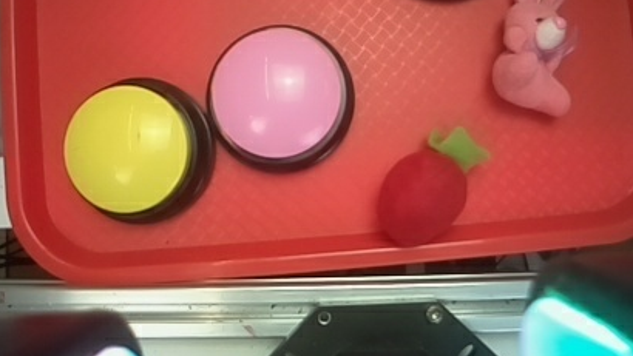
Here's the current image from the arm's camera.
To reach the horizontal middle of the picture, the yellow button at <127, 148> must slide right.
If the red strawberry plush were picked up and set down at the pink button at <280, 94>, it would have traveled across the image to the left.
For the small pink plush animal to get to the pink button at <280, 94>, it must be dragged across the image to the left.
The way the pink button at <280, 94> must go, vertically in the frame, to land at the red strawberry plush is down.
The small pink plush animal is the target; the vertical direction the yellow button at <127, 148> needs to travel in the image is up.
